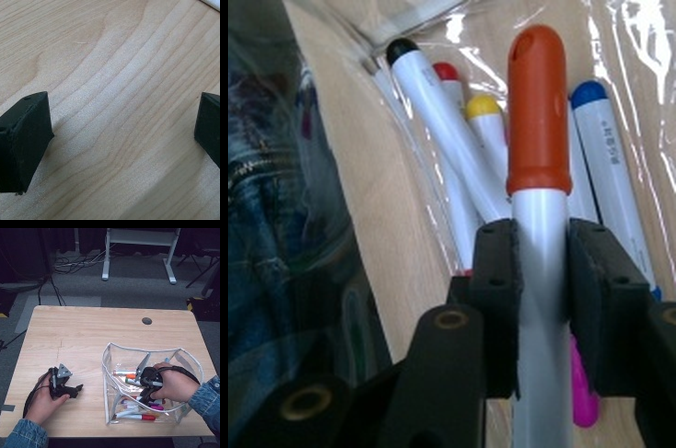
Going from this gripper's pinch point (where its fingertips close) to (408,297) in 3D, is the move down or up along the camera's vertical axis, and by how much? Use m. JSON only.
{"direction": "down", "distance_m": 0.029}

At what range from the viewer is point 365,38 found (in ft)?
0.64

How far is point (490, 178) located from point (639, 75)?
0.08 m

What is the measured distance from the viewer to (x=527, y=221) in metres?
0.10

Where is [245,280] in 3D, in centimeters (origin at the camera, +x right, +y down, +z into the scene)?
(-11.0, 3.1, 23.5)

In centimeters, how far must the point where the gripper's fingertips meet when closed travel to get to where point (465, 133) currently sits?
7.8

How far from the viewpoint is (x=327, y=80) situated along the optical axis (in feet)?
0.67

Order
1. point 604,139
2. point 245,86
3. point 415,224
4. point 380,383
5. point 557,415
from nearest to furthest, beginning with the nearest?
point 380,383
point 557,415
point 604,139
point 415,224
point 245,86

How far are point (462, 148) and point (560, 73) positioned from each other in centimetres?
6.6

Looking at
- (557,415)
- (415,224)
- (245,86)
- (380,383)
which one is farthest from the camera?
(245,86)

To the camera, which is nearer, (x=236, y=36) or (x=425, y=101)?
(x=425, y=101)

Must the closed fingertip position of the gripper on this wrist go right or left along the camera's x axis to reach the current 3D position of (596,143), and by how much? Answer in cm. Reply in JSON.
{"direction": "right", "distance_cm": 3.4}

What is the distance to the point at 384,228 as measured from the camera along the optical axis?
0.20 metres

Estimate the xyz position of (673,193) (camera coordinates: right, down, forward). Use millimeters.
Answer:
(95, -13, 164)

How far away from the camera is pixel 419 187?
195mm

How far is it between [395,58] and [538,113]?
81mm

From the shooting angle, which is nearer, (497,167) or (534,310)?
(534,310)

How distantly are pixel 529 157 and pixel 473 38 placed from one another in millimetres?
102

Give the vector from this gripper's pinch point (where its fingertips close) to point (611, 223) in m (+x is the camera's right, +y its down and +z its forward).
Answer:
(0.041, -0.007, 0.048)

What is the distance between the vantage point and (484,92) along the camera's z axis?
0.18 metres

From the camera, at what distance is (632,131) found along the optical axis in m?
0.17

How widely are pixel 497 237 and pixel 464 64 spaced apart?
0.12 meters

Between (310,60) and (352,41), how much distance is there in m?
0.02

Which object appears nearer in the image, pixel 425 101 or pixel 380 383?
pixel 380 383

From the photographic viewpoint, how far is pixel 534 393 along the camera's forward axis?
3.63 inches

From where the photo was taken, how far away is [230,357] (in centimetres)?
22.8

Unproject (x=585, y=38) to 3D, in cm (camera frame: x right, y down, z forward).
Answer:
(5.7, -8.0, 16.8)
